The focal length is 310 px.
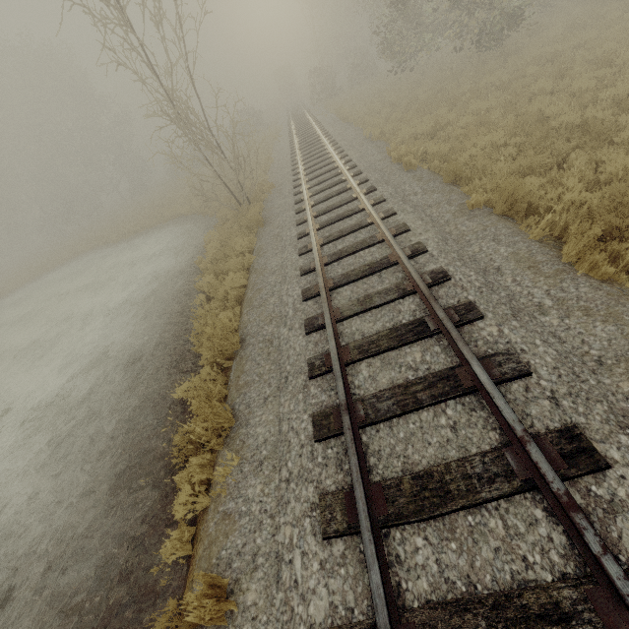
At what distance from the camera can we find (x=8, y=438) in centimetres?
868

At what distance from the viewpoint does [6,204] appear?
111ft

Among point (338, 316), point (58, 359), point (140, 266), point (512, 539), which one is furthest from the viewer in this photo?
point (140, 266)

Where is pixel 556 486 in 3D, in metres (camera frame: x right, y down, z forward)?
(1.84, 1.31, 2.40)

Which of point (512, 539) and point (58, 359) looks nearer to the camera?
point (512, 539)

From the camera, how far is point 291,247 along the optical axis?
838 centimetres

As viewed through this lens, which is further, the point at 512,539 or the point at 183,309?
the point at 183,309

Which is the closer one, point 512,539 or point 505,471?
point 512,539

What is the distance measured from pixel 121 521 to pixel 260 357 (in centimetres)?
335

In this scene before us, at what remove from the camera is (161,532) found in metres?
4.59

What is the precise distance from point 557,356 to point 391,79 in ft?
94.9

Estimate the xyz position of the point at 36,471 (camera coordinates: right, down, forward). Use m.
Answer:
(-6.19, 3.49, 7.01)

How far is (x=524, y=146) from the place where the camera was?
25.8 ft

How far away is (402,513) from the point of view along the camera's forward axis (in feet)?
9.32

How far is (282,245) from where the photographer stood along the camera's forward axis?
909 centimetres

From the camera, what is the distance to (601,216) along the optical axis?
16.3 ft

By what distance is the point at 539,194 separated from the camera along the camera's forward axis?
20.6ft

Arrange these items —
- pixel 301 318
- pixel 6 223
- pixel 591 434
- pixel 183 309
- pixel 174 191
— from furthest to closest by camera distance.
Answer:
pixel 6 223, pixel 174 191, pixel 183 309, pixel 301 318, pixel 591 434

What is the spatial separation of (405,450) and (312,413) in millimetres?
1234

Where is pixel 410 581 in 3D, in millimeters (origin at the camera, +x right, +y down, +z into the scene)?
(770, 2132, 2522)

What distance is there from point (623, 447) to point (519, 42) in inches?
869
